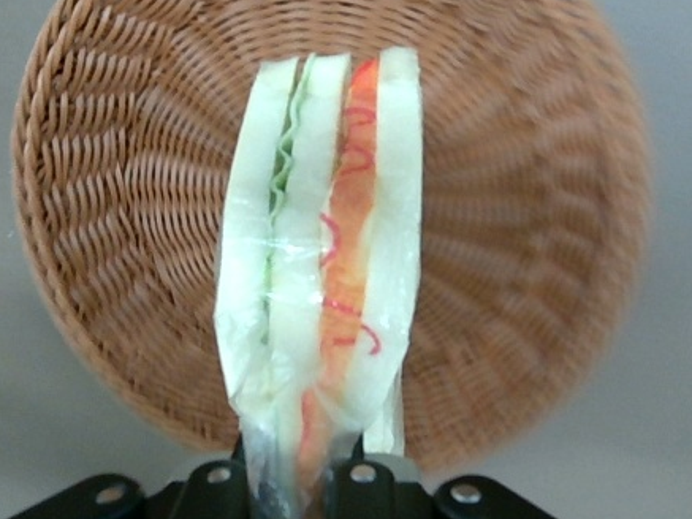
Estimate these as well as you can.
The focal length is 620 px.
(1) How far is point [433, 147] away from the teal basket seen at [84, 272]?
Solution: This photo doesn't show any teal basket.
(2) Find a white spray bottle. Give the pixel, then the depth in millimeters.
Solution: This image doesn't seem to have a white spray bottle in it.
(3) Where in the image do you see the basket, and how far from the camera (in millimeters)?
Solution: [510, 155], 301 millimetres
